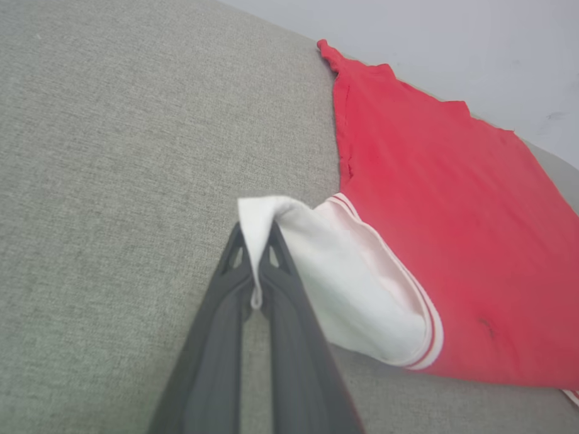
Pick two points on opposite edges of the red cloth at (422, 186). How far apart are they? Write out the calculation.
Real size ≈ 40.8 cm
Opposite edges: (321, 50), (573, 389)
Apparent size = √((573 - 321)² + (389 - 50)²) = 422 px
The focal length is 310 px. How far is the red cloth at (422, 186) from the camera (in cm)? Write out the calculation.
Distance from the camera = focal length · real size / apparent size = 310 · 40.8 / 422 = 30.0 cm
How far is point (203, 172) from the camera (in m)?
0.201
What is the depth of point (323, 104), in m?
0.305
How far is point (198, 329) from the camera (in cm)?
6.4
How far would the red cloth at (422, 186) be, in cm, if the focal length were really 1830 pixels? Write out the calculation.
Distance from the camera = focal length · real size / apparent size = 1830 · 40.8 / 422 = 176.9 cm
